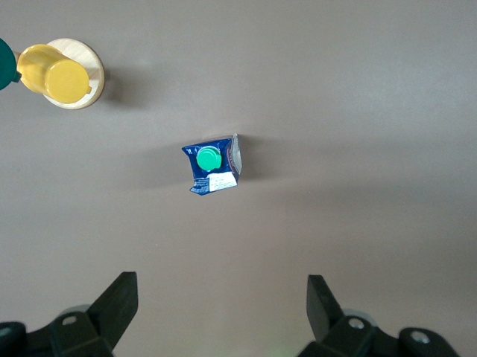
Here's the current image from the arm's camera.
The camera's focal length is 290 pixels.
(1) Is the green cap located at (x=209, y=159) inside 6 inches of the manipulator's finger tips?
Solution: No.
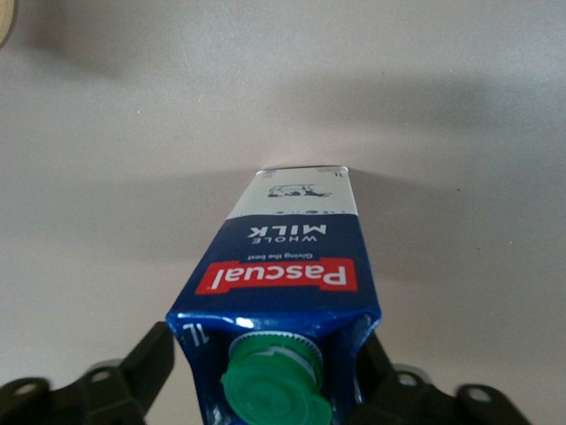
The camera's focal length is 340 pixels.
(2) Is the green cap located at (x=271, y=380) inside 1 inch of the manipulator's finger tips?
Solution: No.
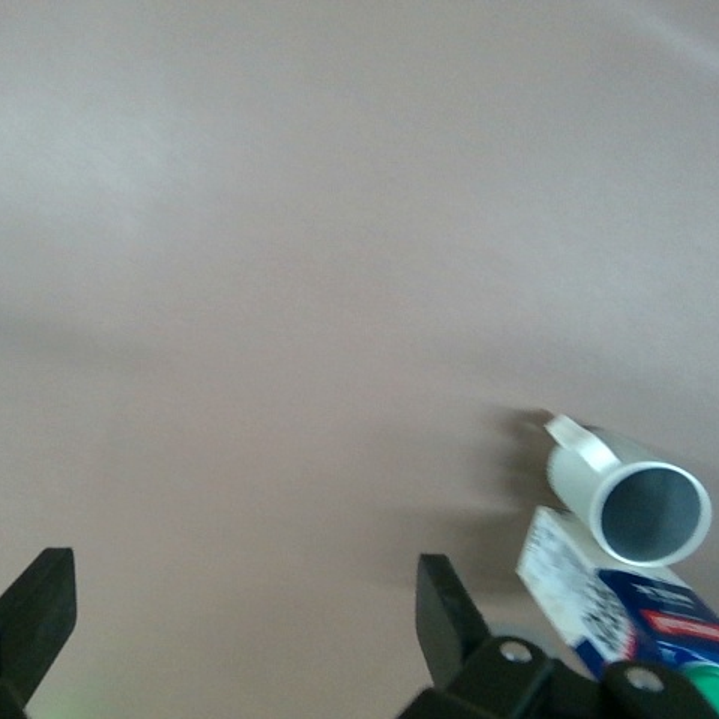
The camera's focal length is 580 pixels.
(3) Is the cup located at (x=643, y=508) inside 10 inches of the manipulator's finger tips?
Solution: No.
